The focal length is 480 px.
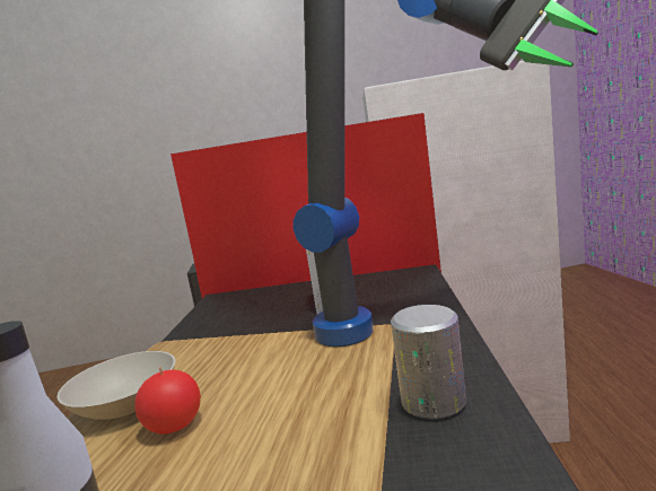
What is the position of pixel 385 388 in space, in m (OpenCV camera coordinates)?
(0.073, 0.182, 0.605)

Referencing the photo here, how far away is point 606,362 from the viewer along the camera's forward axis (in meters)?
2.338

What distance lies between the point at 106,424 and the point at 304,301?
45.6 cm

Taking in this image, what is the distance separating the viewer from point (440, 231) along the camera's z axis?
1.681 metres

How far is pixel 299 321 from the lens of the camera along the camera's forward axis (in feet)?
2.907

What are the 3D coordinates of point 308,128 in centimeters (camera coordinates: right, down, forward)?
(-2.8, -17.2, 69.4)

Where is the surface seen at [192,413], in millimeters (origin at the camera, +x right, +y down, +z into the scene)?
(-163, 202, 571)

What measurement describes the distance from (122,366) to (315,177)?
1.353ft

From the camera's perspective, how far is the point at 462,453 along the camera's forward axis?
467mm

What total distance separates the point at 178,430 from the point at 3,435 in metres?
0.308

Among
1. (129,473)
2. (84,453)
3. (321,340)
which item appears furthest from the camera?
(321,340)

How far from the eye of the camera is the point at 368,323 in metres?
0.759

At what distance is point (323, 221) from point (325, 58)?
0.229 m

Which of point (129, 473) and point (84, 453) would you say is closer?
point (84, 453)

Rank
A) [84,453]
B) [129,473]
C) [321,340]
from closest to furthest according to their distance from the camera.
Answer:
[84,453] → [129,473] → [321,340]

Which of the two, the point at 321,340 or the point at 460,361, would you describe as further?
the point at 321,340

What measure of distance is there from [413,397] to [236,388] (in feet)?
0.868

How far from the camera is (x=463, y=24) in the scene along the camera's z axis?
61.4 centimetres

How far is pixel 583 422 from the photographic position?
1931mm

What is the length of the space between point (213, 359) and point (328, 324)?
0.197 meters

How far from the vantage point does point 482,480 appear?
42.8cm

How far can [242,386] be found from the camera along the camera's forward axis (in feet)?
2.195
